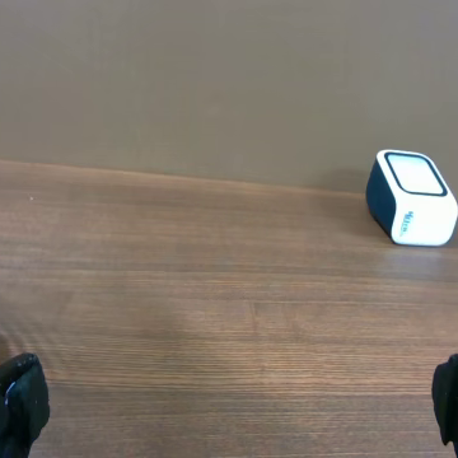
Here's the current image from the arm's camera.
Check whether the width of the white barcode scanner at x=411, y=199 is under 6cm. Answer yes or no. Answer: no
